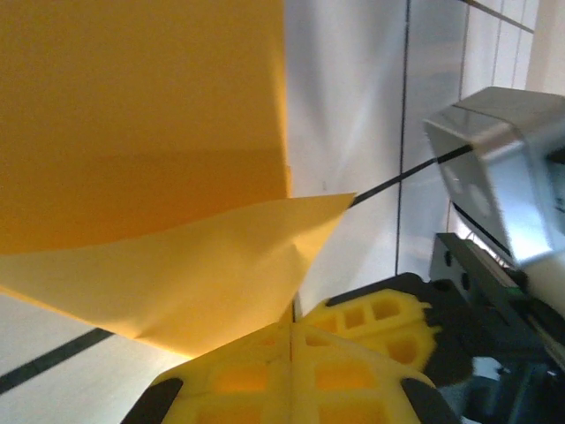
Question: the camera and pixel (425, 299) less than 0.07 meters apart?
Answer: no

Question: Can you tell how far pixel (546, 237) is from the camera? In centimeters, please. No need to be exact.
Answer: approximately 9 centimeters

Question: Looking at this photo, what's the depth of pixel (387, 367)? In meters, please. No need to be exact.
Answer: approximately 0.07 meters

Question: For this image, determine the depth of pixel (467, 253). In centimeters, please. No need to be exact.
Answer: approximately 14 centimeters

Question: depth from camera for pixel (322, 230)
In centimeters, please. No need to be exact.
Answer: approximately 14 centimeters

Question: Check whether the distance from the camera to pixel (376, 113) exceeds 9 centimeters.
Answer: yes

